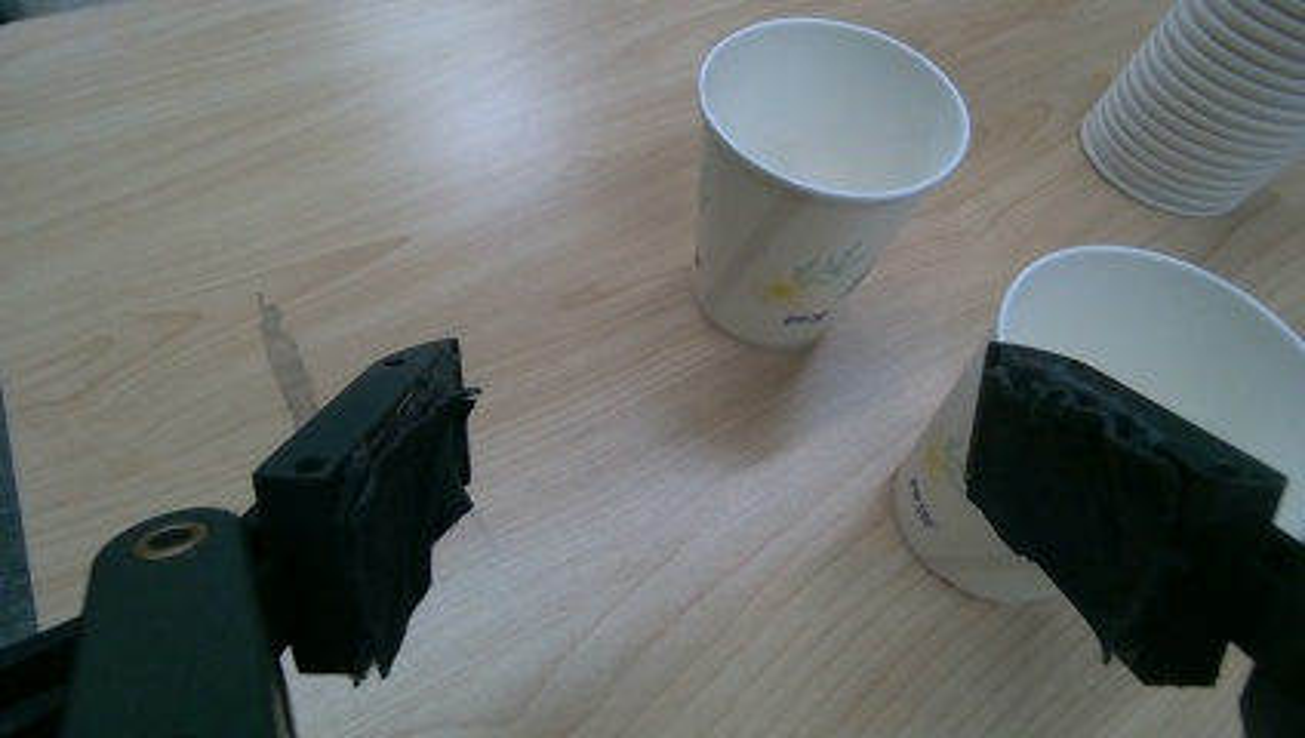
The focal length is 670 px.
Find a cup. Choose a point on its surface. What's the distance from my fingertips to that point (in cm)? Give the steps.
Where the fingertips would meet: pixel (712, 407), depth ≈ 11.2 cm
Cup: pixel (835, 118), depth ≈ 20.9 cm
Forward = object depth − fingertip depth = 20.9 − 11.2 = 9.7 cm
Right of the fingertips ≈ 4.8 cm
Down from the fingertips ≈ -8.5 cm
Total distance = √(forward² + right² + down²) = √(9.7² + 4.8² + (-8.5)²) = 13.8 cm
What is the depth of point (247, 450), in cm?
19.0
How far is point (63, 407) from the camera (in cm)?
19.1
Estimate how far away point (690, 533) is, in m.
0.19
